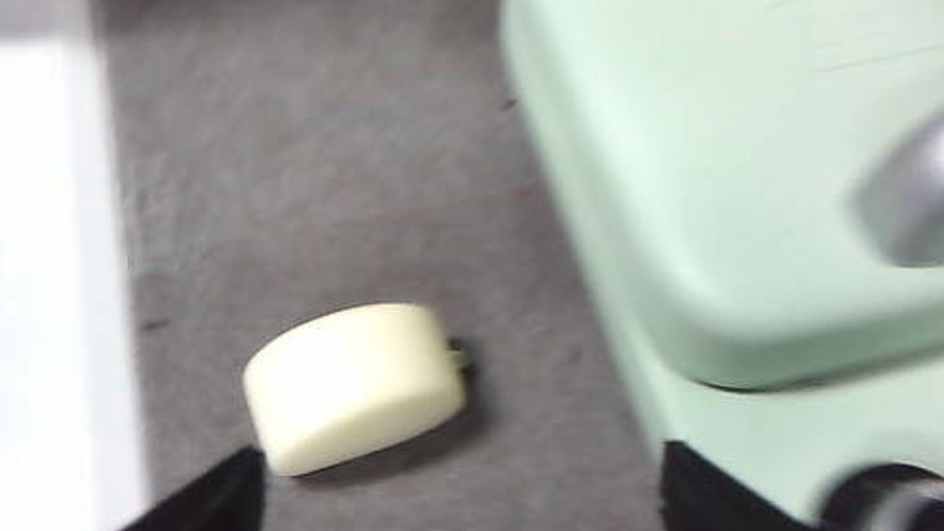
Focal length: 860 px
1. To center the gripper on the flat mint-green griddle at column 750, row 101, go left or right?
Right.
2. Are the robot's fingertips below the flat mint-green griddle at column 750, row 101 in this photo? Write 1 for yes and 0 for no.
1.
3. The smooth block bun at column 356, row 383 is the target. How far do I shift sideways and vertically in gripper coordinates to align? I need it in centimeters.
3.0 centimeters to the left, 4.6 centimeters down.
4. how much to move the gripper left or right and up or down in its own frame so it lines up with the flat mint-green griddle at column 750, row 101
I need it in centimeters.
7.5 centimeters to the right, 3.1 centimeters up.
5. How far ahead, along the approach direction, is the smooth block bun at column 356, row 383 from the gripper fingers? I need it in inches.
4.3 inches.
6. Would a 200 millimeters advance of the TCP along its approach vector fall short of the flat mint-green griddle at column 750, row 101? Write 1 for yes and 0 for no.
0
